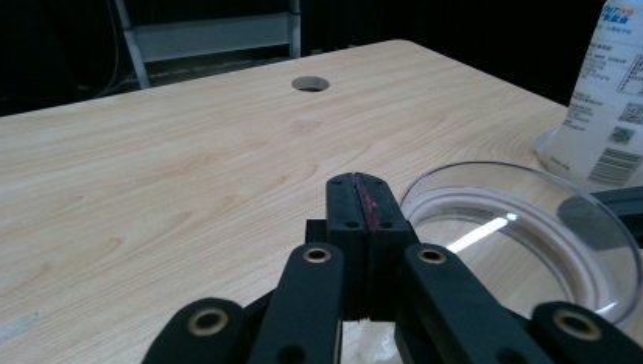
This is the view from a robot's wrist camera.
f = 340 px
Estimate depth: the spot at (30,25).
110.2 cm.
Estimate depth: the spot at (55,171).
28.8 cm.
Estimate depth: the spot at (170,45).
142.4 cm.
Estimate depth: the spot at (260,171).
30.1 cm.
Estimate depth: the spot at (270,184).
28.9 cm.
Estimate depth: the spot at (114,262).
22.3 cm.
